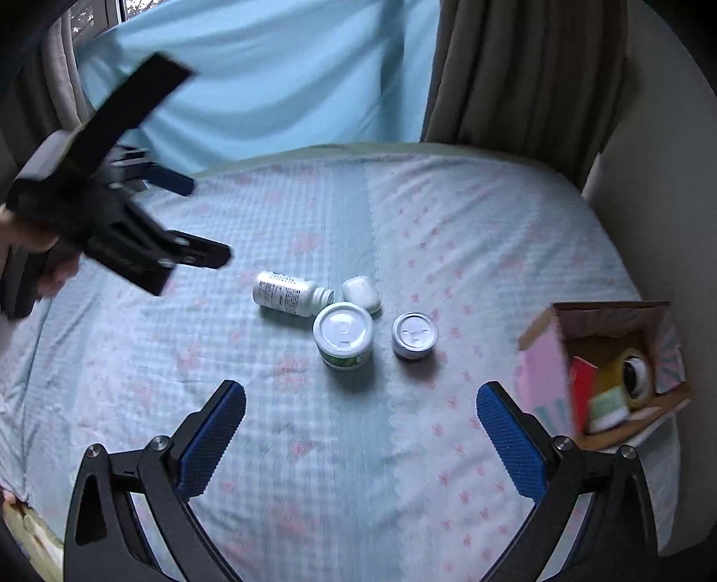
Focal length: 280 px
[request] is there a white lid here
Answer yes or no.
[reply] yes
[request] What's farther from the viewpoint: the spot at pixel column 406, row 382 or the spot at pixel column 333, row 247? Reply in plain English.
[reply] Probably the spot at pixel column 333, row 247.
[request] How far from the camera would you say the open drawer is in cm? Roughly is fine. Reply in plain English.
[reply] I'd need a view that shows the open drawer, and this one doesn't.
[request] Depth of the spot at pixel column 282, row 429 from the viewer in cm? Roughly is fine. Reply in plain English.
[reply] It's about 30 centimetres away.
[request] Distance of the checked floral sheet at column 340, row 469 from the lens in cm? Roughly is fine. Reply in plain English.
[reply] Estimated at 27 centimetres.
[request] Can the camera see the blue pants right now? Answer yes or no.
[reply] no
[request] Give the pixel coordinates of the small grey tin.
[reply] column 414, row 336
